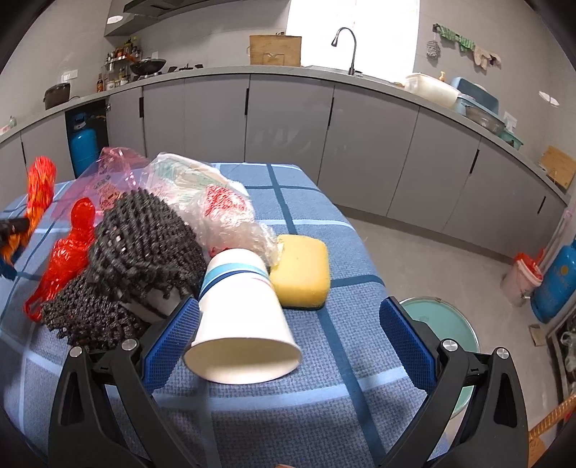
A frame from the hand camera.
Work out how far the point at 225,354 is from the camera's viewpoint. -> 4.6 inches.
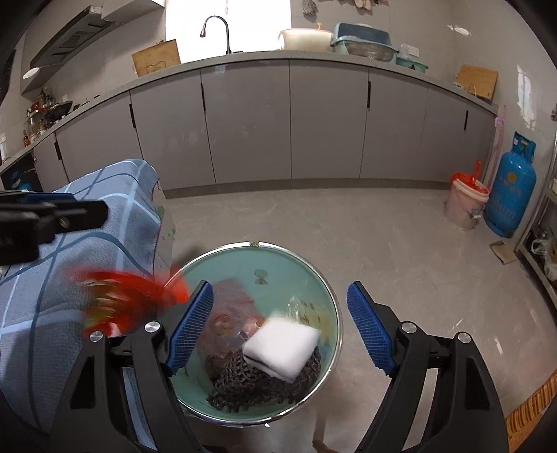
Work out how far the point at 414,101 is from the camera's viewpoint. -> 34.0 inches.
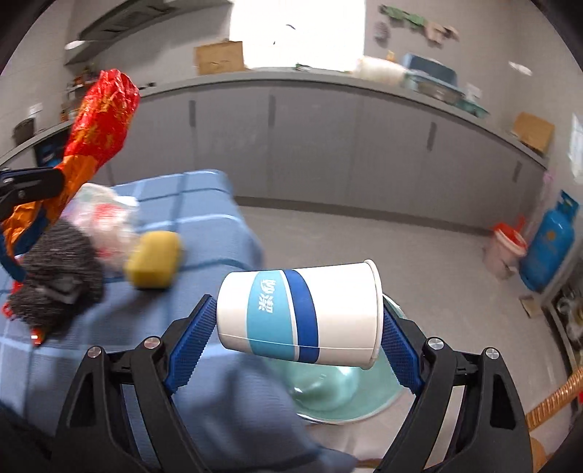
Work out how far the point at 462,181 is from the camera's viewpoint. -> 40.1 inches.
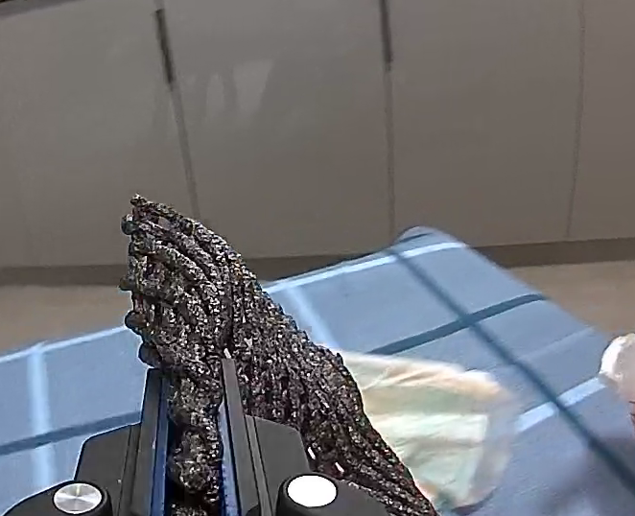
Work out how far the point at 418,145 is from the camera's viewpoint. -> 46.9 inches.
